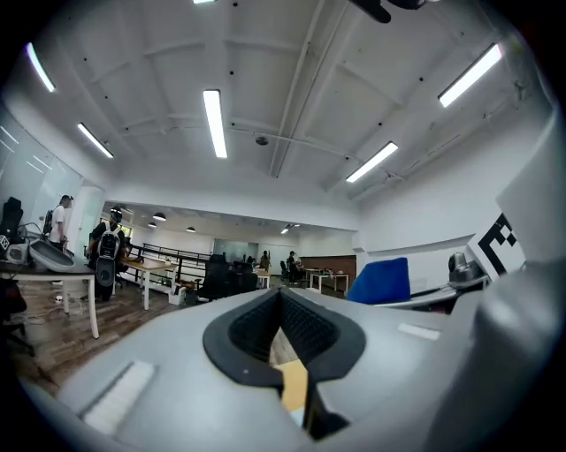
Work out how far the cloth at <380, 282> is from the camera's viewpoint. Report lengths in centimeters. 13.3 cm
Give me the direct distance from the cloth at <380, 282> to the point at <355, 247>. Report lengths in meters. 4.439 m
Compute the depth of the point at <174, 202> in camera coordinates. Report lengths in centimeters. 287.7 cm
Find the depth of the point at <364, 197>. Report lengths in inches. 150.2 in
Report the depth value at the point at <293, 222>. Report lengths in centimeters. 347.5 cm
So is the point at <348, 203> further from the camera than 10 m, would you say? no
